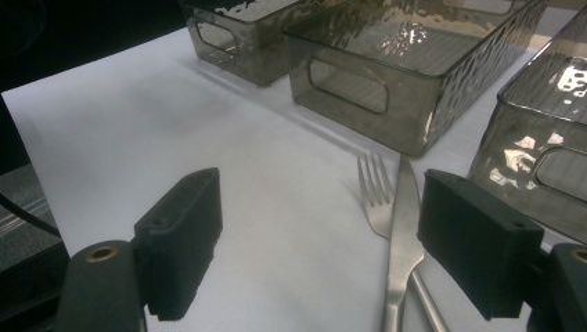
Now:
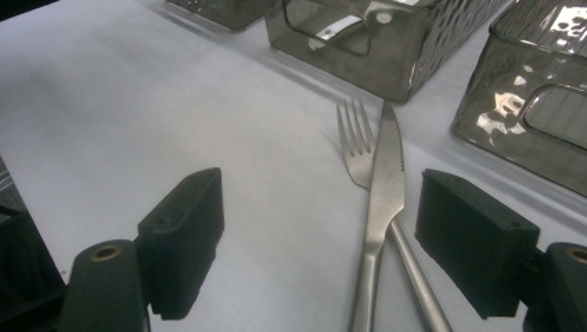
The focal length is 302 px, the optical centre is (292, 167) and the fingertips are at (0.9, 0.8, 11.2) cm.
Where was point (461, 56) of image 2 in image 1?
[472, 113]
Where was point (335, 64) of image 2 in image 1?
[354, 120]
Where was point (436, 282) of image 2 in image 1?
out of view
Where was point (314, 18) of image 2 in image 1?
[333, 77]
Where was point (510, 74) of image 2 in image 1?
[519, 134]
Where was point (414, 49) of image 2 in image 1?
[428, 110]
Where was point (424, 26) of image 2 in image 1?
[437, 92]
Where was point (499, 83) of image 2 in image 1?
[509, 142]
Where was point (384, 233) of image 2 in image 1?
[405, 283]
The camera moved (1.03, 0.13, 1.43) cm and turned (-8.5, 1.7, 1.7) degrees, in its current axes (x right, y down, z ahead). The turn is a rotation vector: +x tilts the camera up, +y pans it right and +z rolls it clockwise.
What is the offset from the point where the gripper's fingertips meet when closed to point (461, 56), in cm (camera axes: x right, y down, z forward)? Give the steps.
In image 1: (472, 113)
Lens distortion: small
With the camera's turn undone = (472, 113) rotated by (8.5, -1.7, -1.7) degrees = (465, 61)
Shift in y = 61 - 56 = 5 px, too small to triangulate
Estimated depth ≈ 26.4 cm
Right of the camera ≈ 15.0 cm
Down from the camera ≈ -9.8 cm
Offset = (right, down, depth) - fingertips = (15.0, -9.8, 26.4) - (0.9, 0.8, 11.2) = (14.1, -10.6, 15.2) cm
Between the fingers? no
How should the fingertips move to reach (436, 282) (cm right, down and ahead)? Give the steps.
In image 1: out of view, so can't triangulate
Estimated depth ≈ 15.8 cm
Right of the camera = (x - centre x) * depth / focal length = (436 - 292) * 15.8 / 302 = 7.5 cm
Down from the camera = (y - centre y) * depth / focal length = (282 - 167) * 15.8 / 302 = 6.0 cm
Offset = (right, down, depth) - fingertips = (7.5, 6.0, 15.8) - (0.9, 0.8, 11.2) = (6.6, 5.2, 4.6) cm
Between the fingers? no
